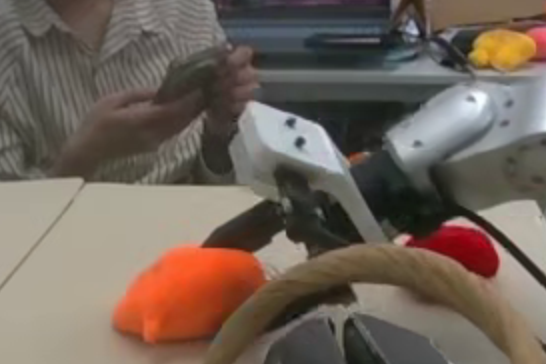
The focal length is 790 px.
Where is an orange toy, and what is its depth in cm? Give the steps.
Pixel: (195, 289)
Edge pixels: (144, 340), (227, 251)
Size in the image = √((227 - 144)² + (340 - 251)²) = 122 px
True size ≈ 7.6 cm
Depth = focal length · true size / size in the image = 790 · 7.6 / 122 = 49.2 cm
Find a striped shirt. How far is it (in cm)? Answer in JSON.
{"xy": [17, 81], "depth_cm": 92.1}
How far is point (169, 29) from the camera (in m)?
0.98
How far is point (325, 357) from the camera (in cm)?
7.8
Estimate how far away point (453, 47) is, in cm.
110.1
